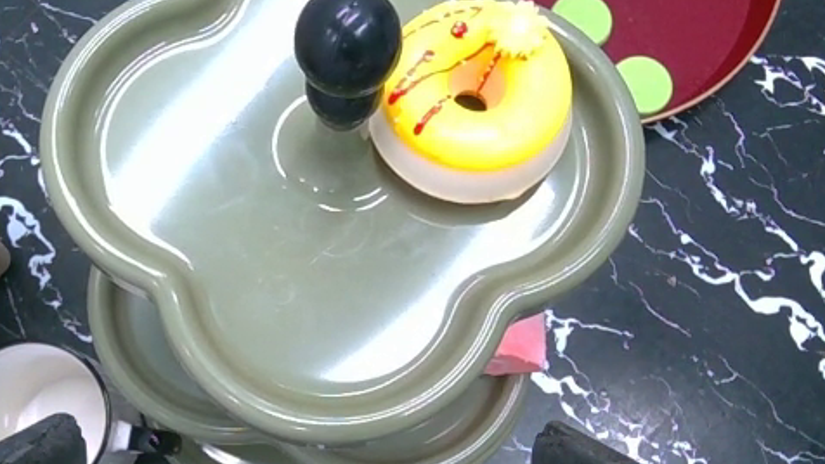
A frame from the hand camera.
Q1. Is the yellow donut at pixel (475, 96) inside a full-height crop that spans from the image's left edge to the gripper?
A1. no

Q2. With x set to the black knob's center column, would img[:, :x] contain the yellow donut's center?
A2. no

